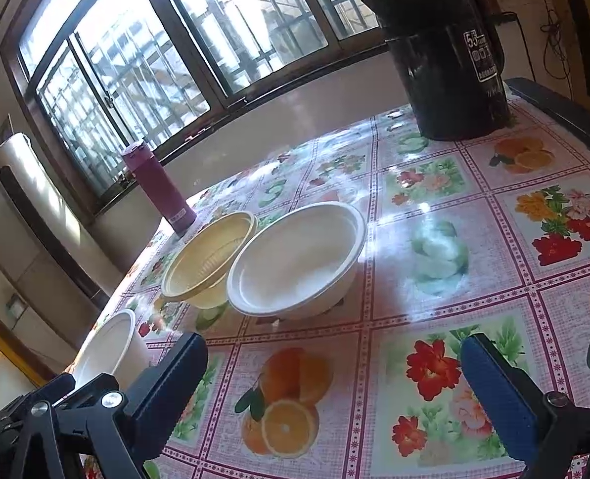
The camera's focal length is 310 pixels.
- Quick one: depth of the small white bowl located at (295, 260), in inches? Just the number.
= 12.0
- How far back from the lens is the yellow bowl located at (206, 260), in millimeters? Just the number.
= 414
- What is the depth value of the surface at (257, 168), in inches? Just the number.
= 27.2
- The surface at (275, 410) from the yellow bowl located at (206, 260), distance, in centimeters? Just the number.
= 25.9
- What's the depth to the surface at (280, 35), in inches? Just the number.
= 46.4
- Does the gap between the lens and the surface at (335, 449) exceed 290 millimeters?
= no
